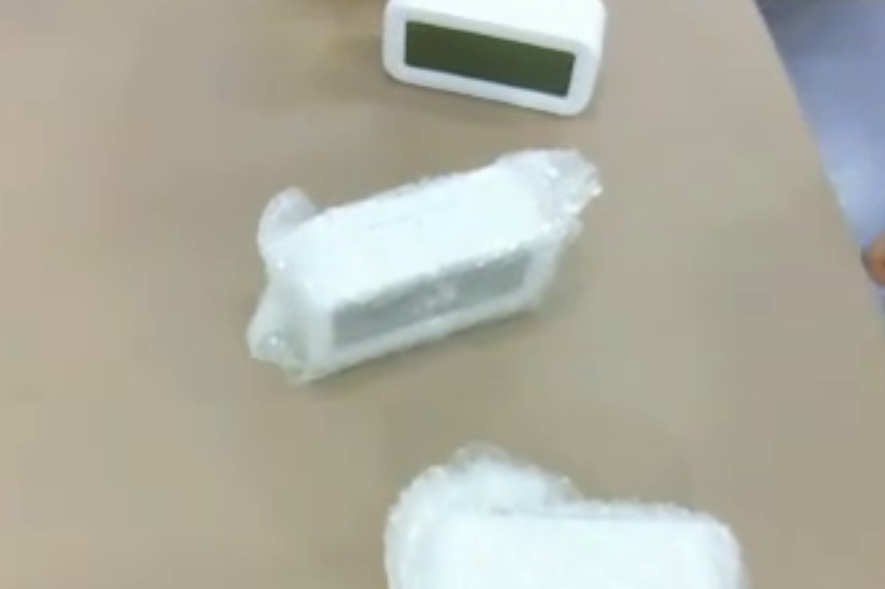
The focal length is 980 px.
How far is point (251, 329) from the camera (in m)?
0.532
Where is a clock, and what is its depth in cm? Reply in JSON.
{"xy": [474, 33], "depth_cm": 57.8}
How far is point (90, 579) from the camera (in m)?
0.464
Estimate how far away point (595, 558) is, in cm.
39.6
